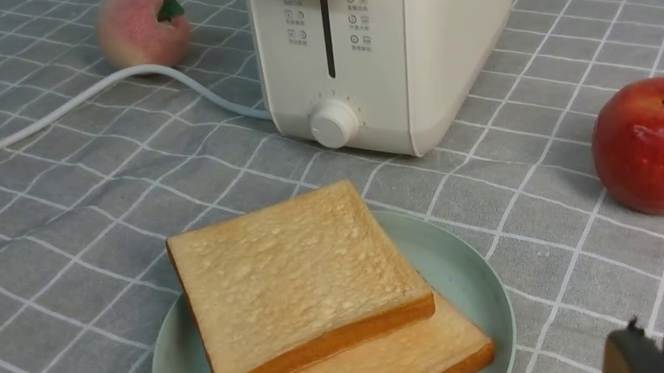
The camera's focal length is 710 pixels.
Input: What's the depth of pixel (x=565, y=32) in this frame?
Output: 62.5 centimetres.
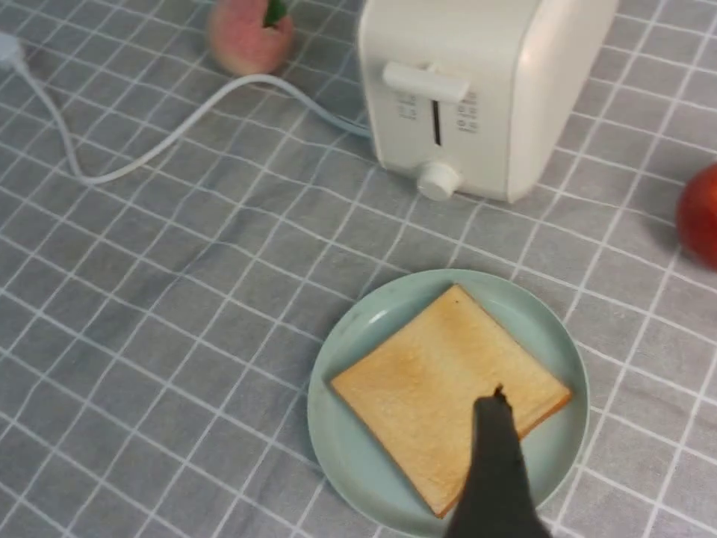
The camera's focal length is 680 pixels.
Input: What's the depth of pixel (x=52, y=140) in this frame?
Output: 67.4 centimetres.
